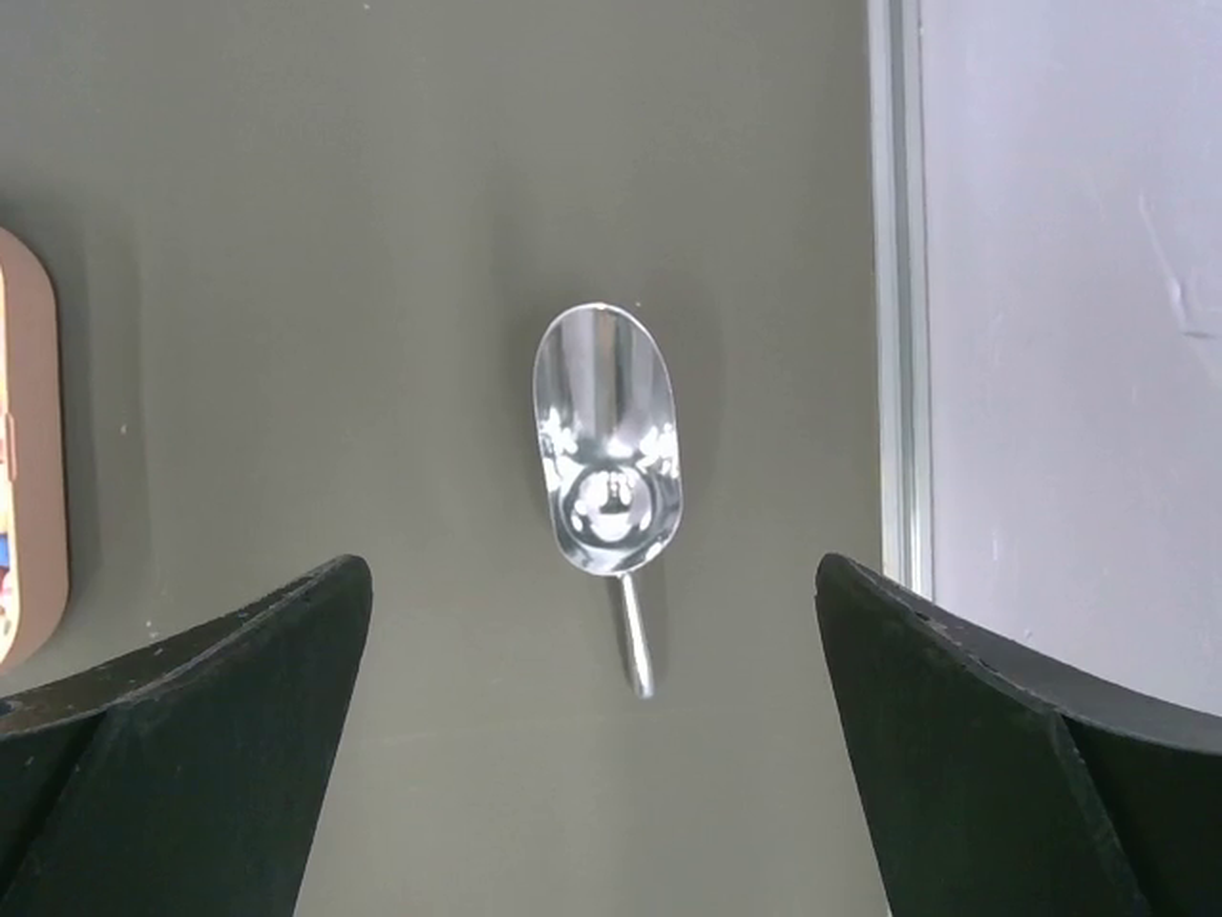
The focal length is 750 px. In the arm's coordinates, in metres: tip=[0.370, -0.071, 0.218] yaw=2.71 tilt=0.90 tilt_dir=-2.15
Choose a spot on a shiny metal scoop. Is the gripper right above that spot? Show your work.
Shiny metal scoop: pixel (604, 402)
Where the gripper would land: (519, 512)
Offset right in the image ≈ 0.036 m
Offset up in the image ≈ 0.050 m
Image right, in the arm's axes = (cos(yaw), sin(yaw)) = (cos(2.71), sin(2.71)) = (-0.908, 0.418)
Image up, in the arm's axes = (-sin(yaw), cos(yaw)) = (-0.418, -0.908)
Move = offset right × image right + offset up × image up = 0.036 × (-0.908, 0.418) + 0.050 × (-0.418, -0.908) = (-0.054, -0.030) m
New position = tip + move = (0.370, -0.071) + (-0.054, -0.030) = (0.316, -0.101) m
Distance to move = √((-0.054)² + (-0.030)²) = 0.062 m
Lined up (within 0.02 m)? 0.062 ≥ 0.02, so no
